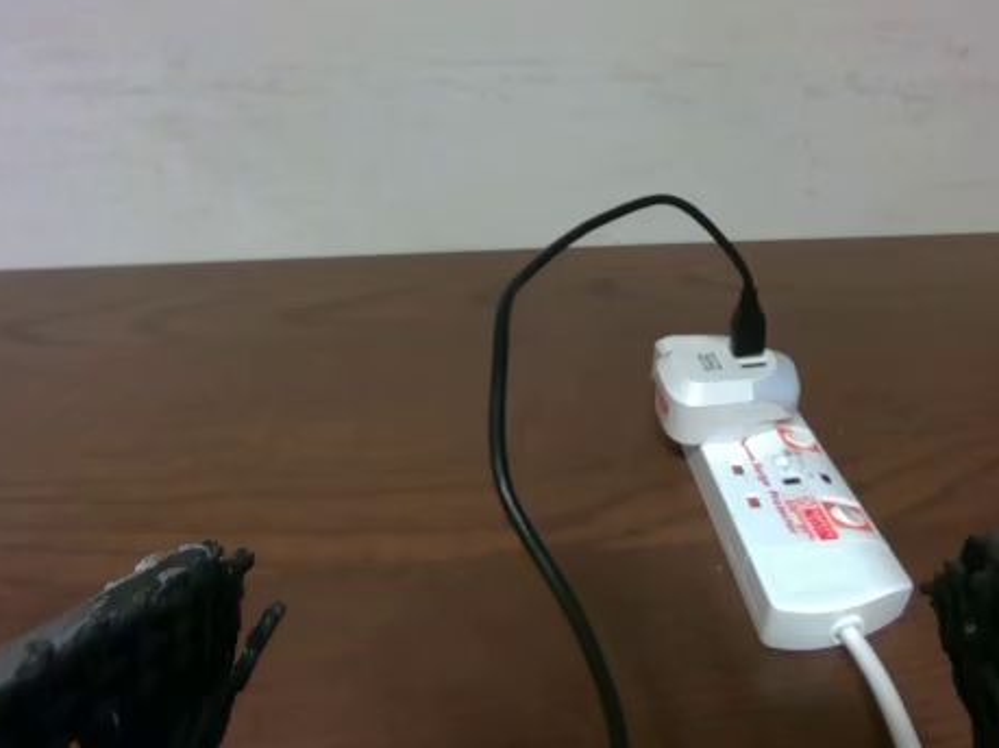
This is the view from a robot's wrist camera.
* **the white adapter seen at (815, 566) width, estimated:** 0.067 meters
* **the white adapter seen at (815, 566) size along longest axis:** 0.152 meters
